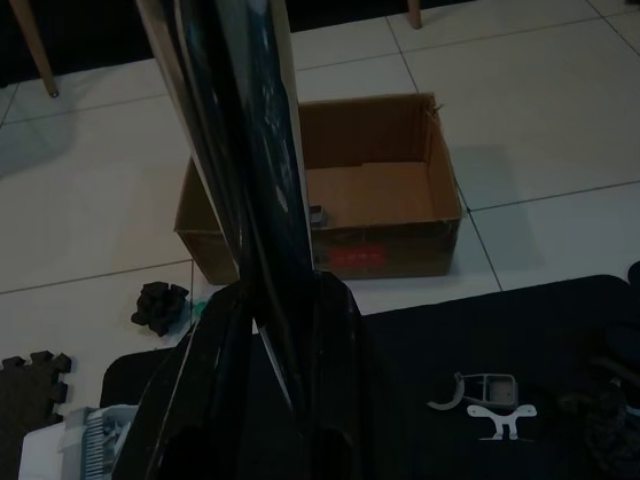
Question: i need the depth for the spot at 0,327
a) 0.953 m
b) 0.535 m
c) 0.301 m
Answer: a

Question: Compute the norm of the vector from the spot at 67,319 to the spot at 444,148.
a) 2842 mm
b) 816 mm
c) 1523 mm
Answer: b

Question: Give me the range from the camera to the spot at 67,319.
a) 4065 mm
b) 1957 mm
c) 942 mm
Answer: c

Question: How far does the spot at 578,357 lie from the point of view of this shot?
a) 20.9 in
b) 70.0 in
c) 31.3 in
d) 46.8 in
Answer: c

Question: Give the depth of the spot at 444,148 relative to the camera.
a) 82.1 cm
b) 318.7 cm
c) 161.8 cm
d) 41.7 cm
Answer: a

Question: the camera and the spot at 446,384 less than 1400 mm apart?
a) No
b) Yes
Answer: b

